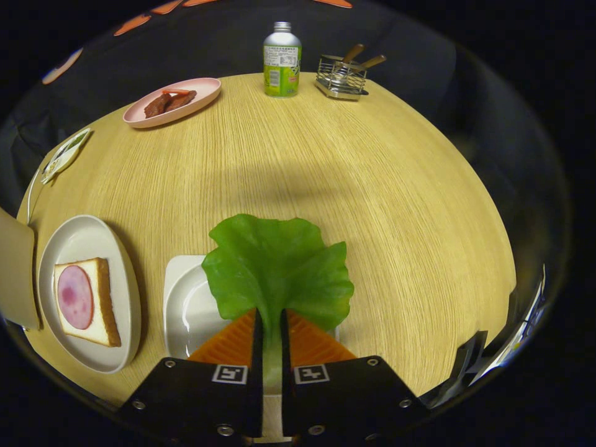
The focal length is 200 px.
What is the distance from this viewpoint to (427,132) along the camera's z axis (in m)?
0.307

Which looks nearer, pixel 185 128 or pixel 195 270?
pixel 195 270

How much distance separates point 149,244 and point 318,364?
187 millimetres

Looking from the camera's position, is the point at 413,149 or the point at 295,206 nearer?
the point at 295,206

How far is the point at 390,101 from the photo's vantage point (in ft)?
1.181

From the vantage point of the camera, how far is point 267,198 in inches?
7.61

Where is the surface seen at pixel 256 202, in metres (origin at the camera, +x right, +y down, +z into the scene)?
(-0.039, -0.023, 0.190)

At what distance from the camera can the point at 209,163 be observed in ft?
0.687

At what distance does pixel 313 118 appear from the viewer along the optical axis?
26.8 centimetres

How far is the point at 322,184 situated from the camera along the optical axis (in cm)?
20.6

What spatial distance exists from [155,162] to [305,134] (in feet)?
0.665

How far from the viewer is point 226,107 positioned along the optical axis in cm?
27.3

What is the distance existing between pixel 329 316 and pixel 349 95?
39.8 cm

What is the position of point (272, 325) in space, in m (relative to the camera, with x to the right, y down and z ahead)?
(-0.015, 0.080, 0.122)

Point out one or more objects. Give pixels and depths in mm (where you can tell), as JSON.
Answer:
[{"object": "wooden table", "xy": [366, 186], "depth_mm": 211}, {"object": "wire holder", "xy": [341, 77]}, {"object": "green lettuce leaf", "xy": [276, 267], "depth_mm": 147}, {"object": "green-labelled bottle", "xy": [282, 61]}, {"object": "white square tray", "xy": [183, 304], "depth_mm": 135}, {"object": "round white plate", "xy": [84, 239]}]

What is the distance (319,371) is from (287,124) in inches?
11.77

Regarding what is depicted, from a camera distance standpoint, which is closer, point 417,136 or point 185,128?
point 185,128

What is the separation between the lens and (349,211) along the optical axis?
0.638 feet
